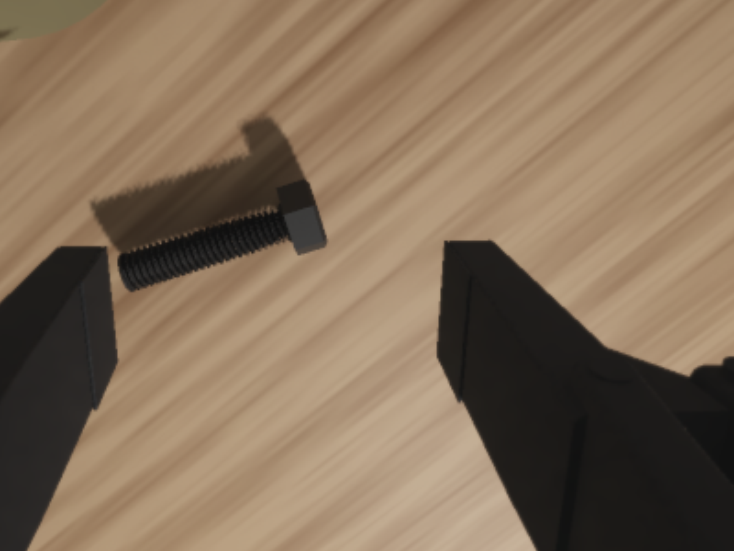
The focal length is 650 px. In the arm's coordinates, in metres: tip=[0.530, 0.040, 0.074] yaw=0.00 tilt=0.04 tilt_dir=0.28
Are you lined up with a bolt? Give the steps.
Bolt: pixel (228, 239)
Going straight down, the gripper lands at: (265, 196)
Error right in the picture ≈ -0.011 m
Error up in the picture ≈ -0.009 m
Picture right, in the arm's axes = (cos(yaw), sin(yaw)) = (cos(0.00), sin(0.00)) = (1.000, 0.000)
Picture up, in the arm's axes = (-sin(yaw), cos(yaw)) = (0.000, 1.000)
Move = error right · picture right + error up · picture up = -0.011 · (1.000, 0.000) + (-0.009) · (0.000, 1.000) = (-0.011, -0.009) m
Target = tip + move = (0.530, 0.040) + (-0.011, -0.009) = (0.519, 0.031) m
Length of the move = √((-0.011)² + (-0.009)²) = 0.014 m
Lined up (within 0.02 m)? 0.014 < 0.02, so yes
